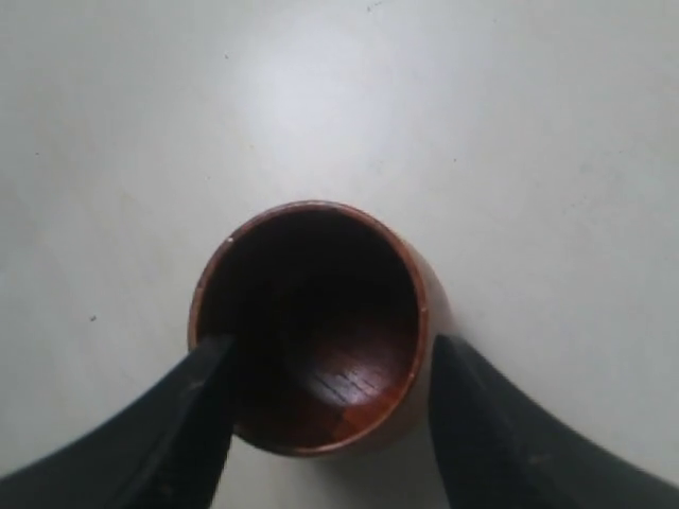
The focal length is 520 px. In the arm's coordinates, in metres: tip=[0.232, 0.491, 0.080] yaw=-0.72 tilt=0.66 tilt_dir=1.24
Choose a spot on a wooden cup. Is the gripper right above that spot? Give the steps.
Wooden cup: at (333, 308)
Where the gripper would land: (394, 368)
Offset right in the picture ≈ -0.025 m
Offset up in the picture ≈ 0.024 m
Picture right, in the arm's axes = (cos(yaw), sin(yaw)) = (cos(-0.72), sin(-0.72)) = (0.752, -0.659)
Picture up, in the arm's axes = (-sin(yaw), cos(yaw)) = (0.659, 0.752)
Move = offset right * picture right + offset up * picture up = -0.025 * (0.752, -0.659) + 0.024 * (0.659, 0.752) = (-0.003, 0.035) m
Goal = tip + move = (0.232, 0.491) + (-0.003, 0.035) = (0.229, 0.526) m
Length of the move = sqrt((-0.003)^2 + 0.035^2) = 0.035 m
Lined up (within 0.02 m)? 0.035 >= 0.02, so no
